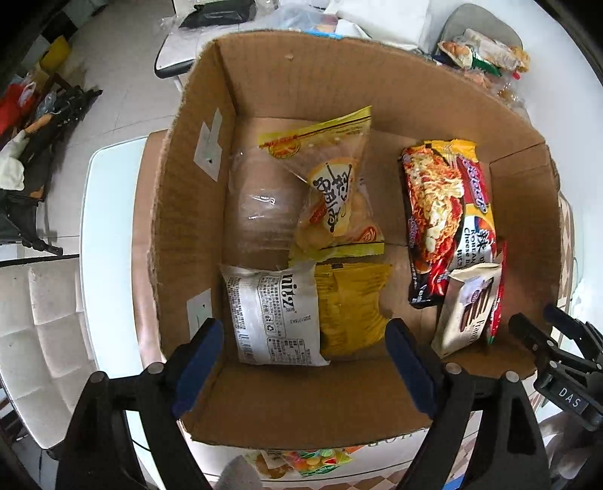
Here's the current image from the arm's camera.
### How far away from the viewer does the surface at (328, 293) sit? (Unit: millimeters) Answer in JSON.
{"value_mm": 175}

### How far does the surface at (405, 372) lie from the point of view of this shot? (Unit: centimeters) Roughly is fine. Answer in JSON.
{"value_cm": 8}

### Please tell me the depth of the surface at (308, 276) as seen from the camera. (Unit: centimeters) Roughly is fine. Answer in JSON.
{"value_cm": 18}

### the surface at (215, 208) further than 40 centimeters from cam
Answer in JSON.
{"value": false}

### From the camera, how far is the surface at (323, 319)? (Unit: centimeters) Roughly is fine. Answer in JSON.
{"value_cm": 18}

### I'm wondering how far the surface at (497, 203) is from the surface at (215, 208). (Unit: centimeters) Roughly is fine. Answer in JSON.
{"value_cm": 33}

